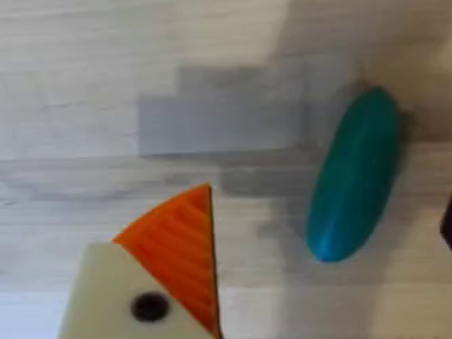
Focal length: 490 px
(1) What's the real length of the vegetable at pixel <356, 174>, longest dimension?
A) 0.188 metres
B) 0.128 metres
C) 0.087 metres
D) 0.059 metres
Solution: C) 0.087 metres
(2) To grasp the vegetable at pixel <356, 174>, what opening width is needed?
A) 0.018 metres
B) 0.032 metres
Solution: B) 0.032 metres
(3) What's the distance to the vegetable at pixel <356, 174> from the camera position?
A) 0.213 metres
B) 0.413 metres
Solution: A) 0.213 metres
